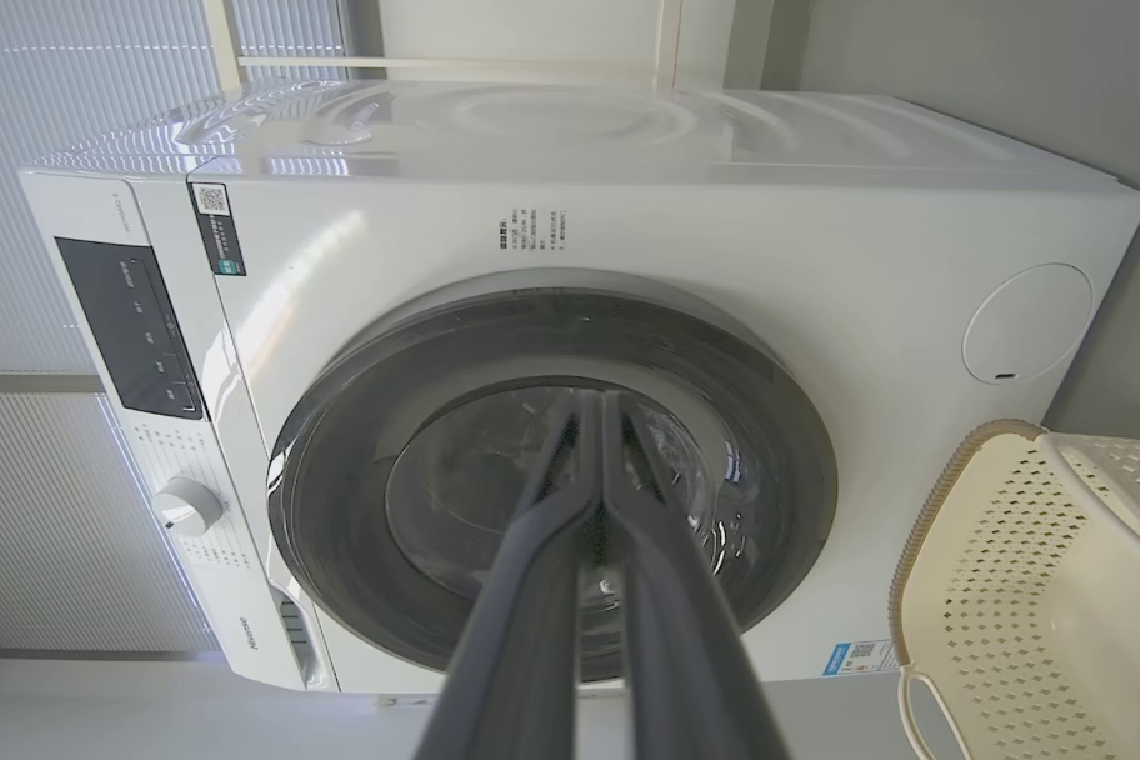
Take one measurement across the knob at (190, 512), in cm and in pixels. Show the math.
Real size ≈ 5.1 cm
Edges: (166, 485), (206, 529)
Size in pixels = √((206 − 166)² + (529 − 485)²) = 59 px
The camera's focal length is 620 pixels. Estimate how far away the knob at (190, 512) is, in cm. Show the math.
Depth = focal length × real size ÷ size in pixels = 620 × 5.1 ÷ 59 = 53.6 cm
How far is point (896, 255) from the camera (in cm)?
43.1
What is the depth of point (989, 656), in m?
0.518
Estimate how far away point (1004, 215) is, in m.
0.420
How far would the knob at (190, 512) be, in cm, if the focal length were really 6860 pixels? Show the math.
Depth = focal length × real size ÷ size in pixels = 6860 × 5.1 ÷ 59 = 593.0 cm
